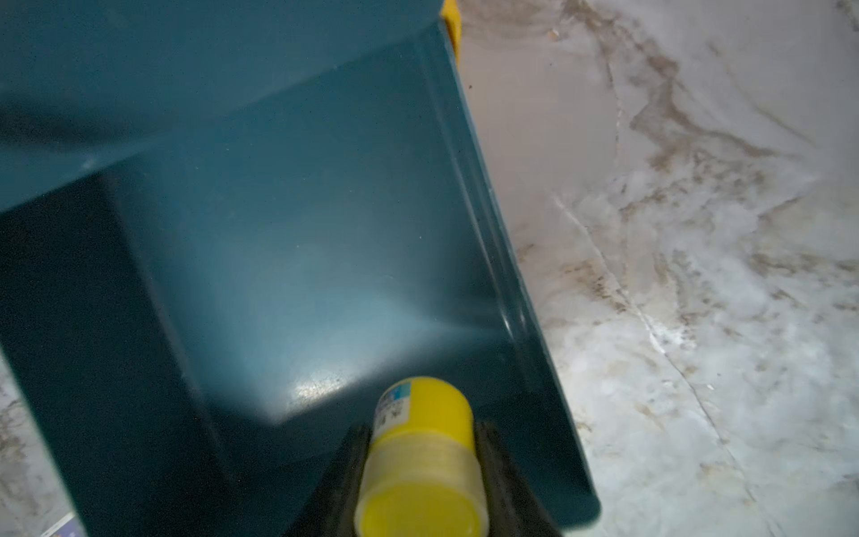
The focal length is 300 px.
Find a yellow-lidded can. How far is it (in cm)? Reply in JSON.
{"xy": [422, 495], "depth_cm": 7.2}
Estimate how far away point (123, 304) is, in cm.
15.0
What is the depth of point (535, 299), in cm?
14.8
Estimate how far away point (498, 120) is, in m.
0.143
